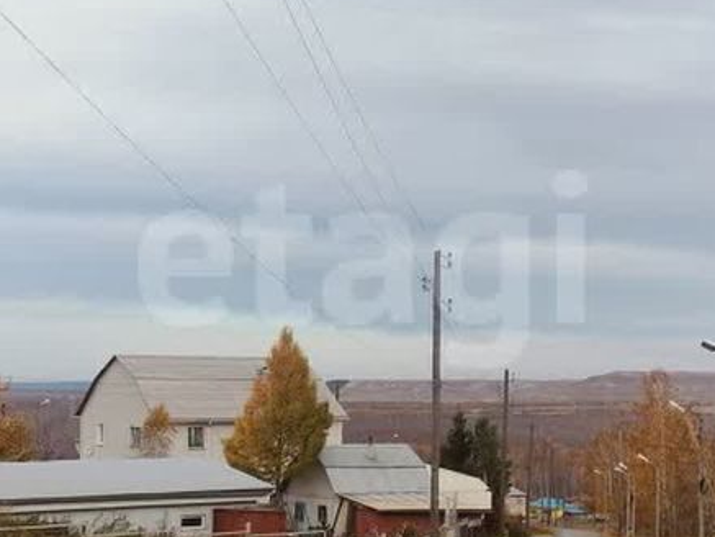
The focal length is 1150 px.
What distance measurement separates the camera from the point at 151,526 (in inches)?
1433

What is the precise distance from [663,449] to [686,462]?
18.7 ft

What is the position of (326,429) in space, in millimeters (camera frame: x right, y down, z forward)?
(-1441, 7488, 53342)

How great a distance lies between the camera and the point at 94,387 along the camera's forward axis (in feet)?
226

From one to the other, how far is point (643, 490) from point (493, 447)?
15.8m

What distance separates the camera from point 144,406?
63502mm

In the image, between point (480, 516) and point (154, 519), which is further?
point (480, 516)

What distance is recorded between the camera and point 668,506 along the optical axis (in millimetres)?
75719

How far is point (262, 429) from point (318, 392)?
8.25m

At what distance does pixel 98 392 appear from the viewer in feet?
225

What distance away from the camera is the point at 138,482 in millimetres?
37848

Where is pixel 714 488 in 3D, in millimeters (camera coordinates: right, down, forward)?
(22284, 13760, 71649)

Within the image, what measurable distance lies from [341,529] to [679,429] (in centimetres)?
3301

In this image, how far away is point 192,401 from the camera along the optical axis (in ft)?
213

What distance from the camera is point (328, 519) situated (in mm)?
50929

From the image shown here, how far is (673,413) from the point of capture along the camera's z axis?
247ft

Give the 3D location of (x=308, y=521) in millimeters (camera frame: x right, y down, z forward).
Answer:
(-2216, 11431, 51935)

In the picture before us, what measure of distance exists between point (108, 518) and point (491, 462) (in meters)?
33.6

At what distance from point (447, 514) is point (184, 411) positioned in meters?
20.4
